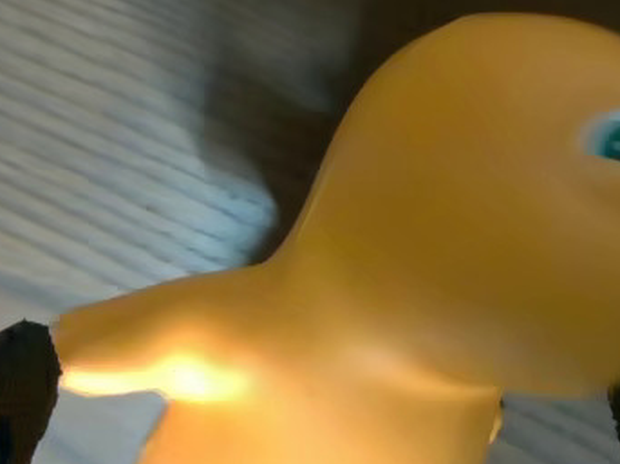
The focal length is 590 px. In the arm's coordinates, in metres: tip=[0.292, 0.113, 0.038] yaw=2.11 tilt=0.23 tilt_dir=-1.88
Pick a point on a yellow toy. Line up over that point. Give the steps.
Yellow toy: at (497, 262)
Spot straight below the gripper: (318, 356)
Error right in the picture ≈ 0.024 m
Error up in the picture ≈ 0.028 m
Picture right, in the arm's axes = (cos(yaw), sin(yaw)) = (cos(2.11), sin(2.11)) = (-0.513, 0.858)
Picture up, in the arm's axes = (-sin(yaw), cos(yaw)) = (-0.858, -0.513)
Move = error right * picture right + error up * picture up = 0.024 * (-0.513, 0.858) + 0.028 * (-0.858, -0.513) = (-0.036, 0.006) m
Goal = tip + move = (0.292, 0.113) + (-0.036, 0.006) = (0.256, 0.119) m
Length of the move = sqrt((-0.036)^2 + 0.006^2) = 0.036 m
Lined up already (within 0.02 m)? 0.036 >= 0.02, so no
